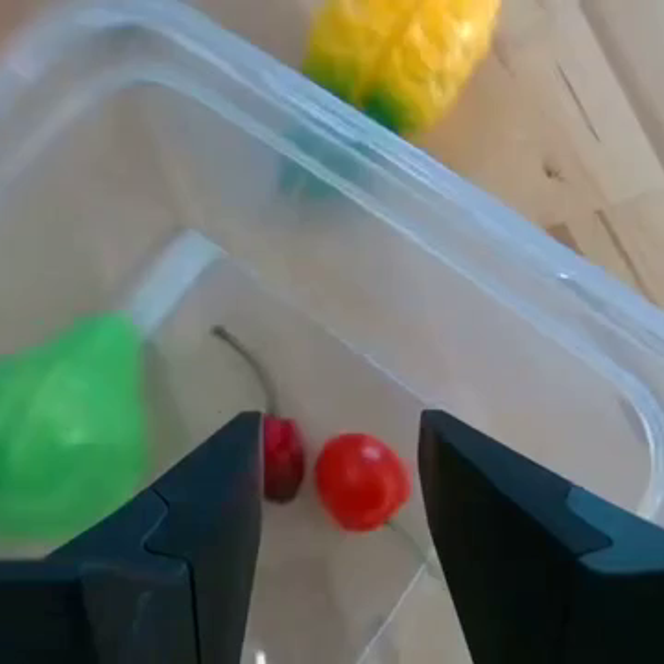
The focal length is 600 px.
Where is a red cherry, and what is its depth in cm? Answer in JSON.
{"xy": [364, 482], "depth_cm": 15.8}
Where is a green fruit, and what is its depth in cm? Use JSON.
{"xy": [35, 462], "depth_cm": 13.9}
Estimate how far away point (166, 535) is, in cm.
6.2
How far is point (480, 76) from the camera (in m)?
0.200
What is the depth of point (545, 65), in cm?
20.0
